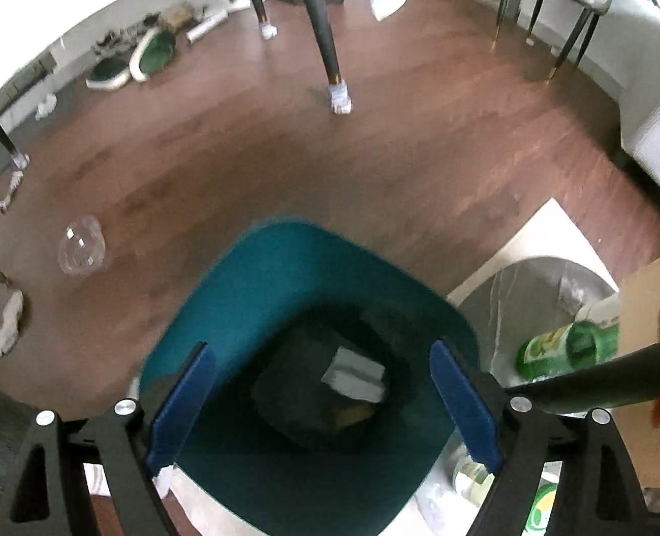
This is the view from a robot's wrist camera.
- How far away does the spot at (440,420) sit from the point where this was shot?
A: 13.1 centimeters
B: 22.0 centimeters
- B: 22.0 centimeters
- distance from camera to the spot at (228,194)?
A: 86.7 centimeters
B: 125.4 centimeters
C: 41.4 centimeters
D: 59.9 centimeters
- D: 59.9 centimeters
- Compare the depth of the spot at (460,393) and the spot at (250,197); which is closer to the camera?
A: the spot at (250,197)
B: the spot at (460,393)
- B: the spot at (460,393)
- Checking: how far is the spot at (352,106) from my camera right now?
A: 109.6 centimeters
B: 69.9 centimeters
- B: 69.9 centimeters
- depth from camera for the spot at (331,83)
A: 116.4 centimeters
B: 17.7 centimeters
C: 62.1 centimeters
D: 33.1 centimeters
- C: 62.1 centimeters
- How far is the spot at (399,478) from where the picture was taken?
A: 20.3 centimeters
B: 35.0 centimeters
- A: 20.3 centimeters
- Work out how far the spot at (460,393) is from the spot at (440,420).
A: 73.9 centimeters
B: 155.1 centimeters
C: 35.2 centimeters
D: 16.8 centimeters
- D: 16.8 centimeters
